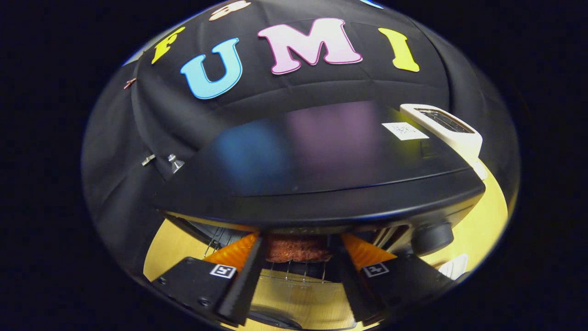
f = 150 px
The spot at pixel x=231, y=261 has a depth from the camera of 80 mm.
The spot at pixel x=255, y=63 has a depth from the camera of 422 mm.
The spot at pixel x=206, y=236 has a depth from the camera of 198 mm.
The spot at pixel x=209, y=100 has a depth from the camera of 517 mm.
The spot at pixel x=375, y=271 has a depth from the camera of 57 mm.
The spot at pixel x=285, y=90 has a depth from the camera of 503 mm.
